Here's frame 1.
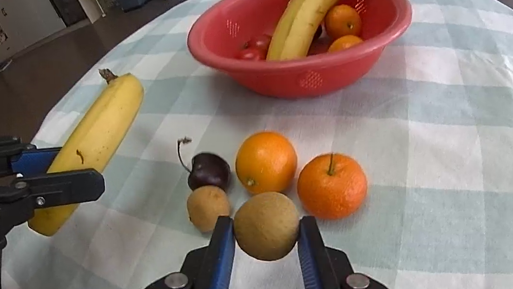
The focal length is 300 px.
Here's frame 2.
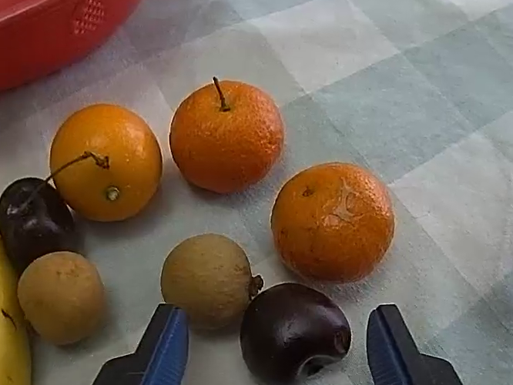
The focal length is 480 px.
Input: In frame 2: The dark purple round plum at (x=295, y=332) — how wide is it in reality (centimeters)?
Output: 3.0
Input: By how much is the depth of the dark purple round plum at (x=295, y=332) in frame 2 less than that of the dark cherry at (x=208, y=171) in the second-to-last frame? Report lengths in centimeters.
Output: 6.8
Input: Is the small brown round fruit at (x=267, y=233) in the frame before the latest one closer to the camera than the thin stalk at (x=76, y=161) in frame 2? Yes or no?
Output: Yes
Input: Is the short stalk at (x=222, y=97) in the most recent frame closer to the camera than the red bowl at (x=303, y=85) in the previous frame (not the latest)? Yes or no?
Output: Yes
